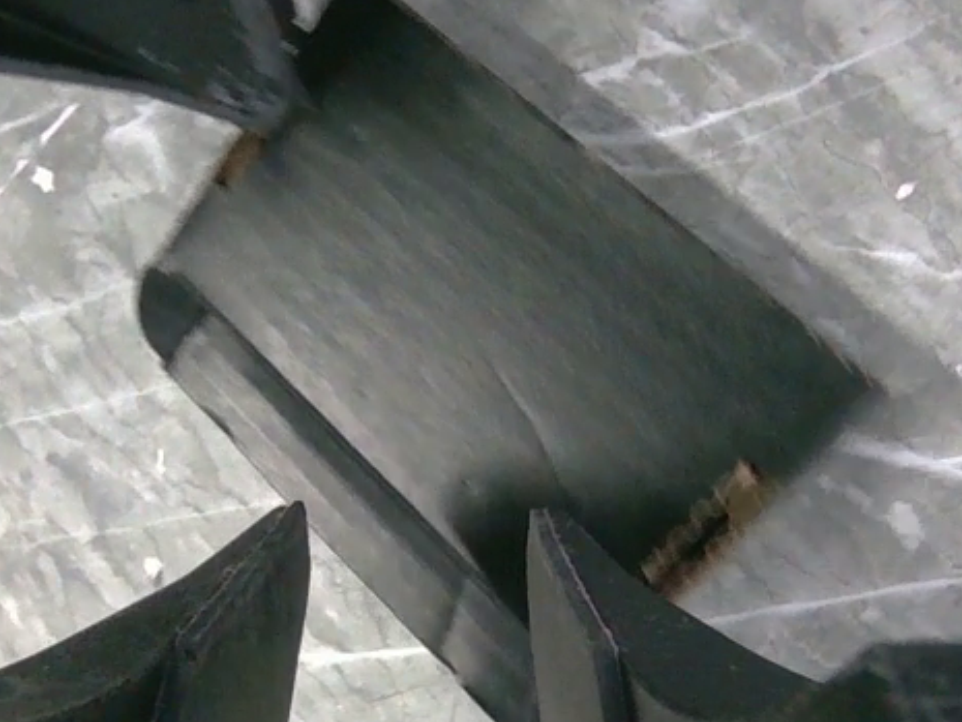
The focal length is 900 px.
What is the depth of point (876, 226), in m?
0.17
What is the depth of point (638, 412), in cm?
16.4
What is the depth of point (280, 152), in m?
0.18
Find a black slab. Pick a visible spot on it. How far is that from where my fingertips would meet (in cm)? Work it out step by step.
Where the fingertips would meet: at (417, 531), depth ≈ 14.9 cm
Black slab: at (476, 350), depth ≈ 17.4 cm
Ahead = object depth - fingertip depth = 17.4 - 14.9 = 2.5 cm
Right of the fingertips ≈ 1.0 cm
Down from the fingertips ≈ -3.2 cm
Straight-line distance = sqrt(ahead^2 + right^2 + down^2) = sqrt(2.5^2 + 1.0^2 + (-3.2)^2) = 4.2 cm
